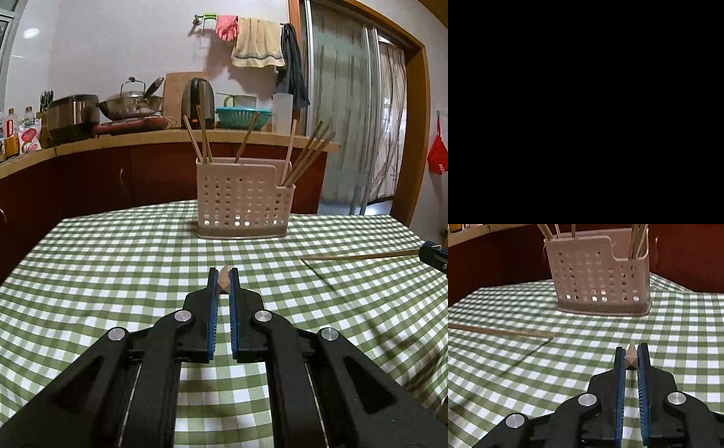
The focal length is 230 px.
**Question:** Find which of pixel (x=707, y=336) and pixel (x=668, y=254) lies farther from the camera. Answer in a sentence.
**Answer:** Pixel (x=668, y=254) is further.

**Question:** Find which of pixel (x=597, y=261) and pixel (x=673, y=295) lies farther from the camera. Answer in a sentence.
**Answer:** Pixel (x=673, y=295) is further.

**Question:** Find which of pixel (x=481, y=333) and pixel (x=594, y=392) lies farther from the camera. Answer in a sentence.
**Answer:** Pixel (x=481, y=333) is further.

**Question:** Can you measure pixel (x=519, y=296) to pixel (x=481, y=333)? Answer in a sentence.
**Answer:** The distance is about 18.0 centimeters.

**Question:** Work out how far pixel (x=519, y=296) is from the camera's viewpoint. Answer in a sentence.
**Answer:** The depth is 59.2 centimeters.

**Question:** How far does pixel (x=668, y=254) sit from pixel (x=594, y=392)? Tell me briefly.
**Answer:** Best guess: 69.1 centimeters.

